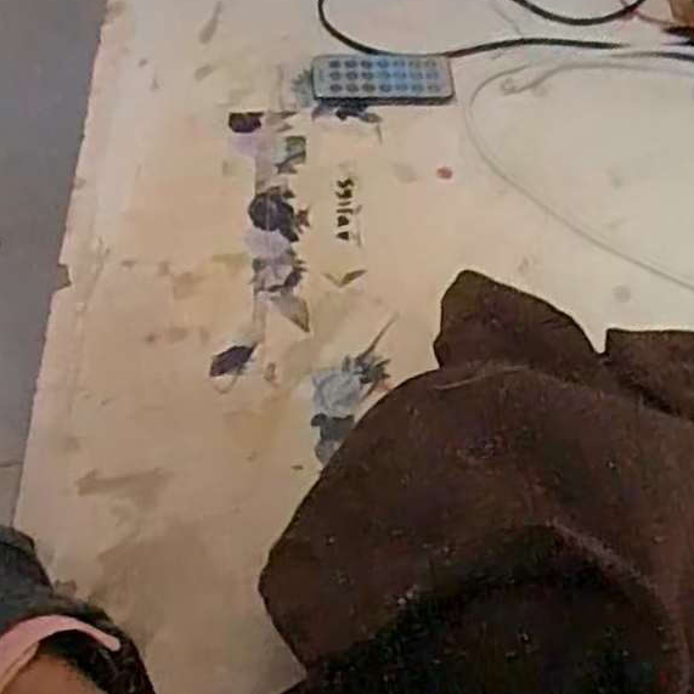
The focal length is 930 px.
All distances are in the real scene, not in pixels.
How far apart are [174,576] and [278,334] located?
0.424 ft

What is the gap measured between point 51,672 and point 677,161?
1.422ft

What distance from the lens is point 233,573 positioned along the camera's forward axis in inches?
15.65

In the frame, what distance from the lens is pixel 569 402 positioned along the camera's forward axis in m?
0.354

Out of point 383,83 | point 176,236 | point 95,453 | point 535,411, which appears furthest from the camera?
point 383,83

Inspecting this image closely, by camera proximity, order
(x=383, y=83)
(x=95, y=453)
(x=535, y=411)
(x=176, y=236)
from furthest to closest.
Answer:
1. (x=383, y=83)
2. (x=176, y=236)
3. (x=95, y=453)
4. (x=535, y=411)

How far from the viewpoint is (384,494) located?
0.357 metres

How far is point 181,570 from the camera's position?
0.400 m

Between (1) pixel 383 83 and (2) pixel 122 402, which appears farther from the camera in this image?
(1) pixel 383 83

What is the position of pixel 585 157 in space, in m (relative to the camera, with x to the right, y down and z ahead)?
(0.140, -0.111, 0.535)

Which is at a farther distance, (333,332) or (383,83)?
(383,83)

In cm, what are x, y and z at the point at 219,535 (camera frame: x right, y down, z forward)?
(-5.4, 8.2, 41.0)

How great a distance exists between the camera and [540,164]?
0.534 meters

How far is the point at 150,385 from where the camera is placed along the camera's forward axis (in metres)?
0.452

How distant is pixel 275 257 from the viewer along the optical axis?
1.627 feet

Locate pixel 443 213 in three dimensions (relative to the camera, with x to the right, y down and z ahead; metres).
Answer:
(0.054, -0.074, 0.513)

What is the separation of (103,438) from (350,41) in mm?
298

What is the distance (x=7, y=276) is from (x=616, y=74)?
624mm

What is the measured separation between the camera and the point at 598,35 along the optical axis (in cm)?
59.1

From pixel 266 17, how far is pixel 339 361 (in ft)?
0.841

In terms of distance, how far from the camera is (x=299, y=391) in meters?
0.453

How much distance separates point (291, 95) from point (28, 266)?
0.462m
